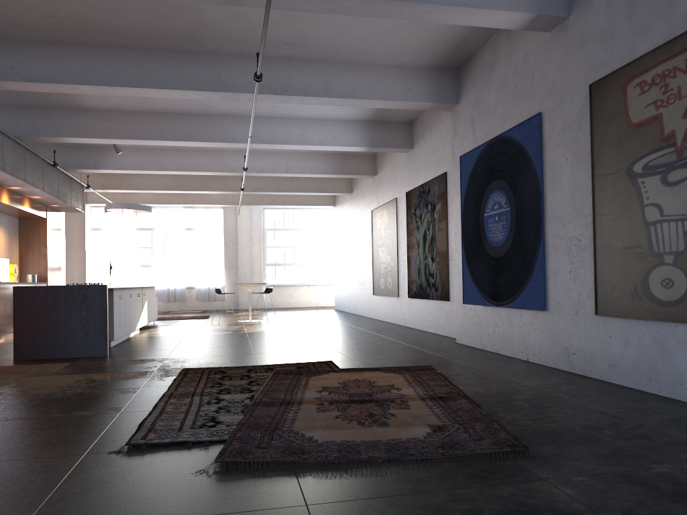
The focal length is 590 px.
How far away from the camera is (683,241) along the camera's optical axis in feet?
14.3

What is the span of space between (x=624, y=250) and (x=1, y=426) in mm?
4905

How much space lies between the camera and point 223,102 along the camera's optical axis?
390 inches

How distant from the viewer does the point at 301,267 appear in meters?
22.6

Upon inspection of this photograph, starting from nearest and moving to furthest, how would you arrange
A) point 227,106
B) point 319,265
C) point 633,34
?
point 633,34, point 227,106, point 319,265

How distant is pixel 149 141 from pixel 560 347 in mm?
7917

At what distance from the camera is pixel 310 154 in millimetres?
13938

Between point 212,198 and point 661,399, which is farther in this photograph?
point 212,198

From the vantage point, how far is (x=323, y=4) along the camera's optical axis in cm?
542

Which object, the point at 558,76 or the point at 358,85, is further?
the point at 358,85

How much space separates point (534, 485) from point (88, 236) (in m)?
18.5

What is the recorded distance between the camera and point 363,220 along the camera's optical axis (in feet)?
51.7

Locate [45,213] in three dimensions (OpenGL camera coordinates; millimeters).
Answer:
(-6963, 1225, -12784)

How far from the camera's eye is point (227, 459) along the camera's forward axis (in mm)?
3051

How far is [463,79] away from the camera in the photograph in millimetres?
8368

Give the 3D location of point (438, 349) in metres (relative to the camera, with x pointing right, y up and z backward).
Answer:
(0.93, -1.06, -7.94)

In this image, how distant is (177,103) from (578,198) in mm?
7041

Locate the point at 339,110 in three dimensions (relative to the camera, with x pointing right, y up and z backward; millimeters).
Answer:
(-527, 2835, -10510)

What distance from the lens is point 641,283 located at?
4801 mm

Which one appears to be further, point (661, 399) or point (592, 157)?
point (592, 157)

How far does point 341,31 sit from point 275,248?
15659 mm

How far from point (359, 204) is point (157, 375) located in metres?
10.5

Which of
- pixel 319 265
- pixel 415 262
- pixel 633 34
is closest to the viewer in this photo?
pixel 633 34
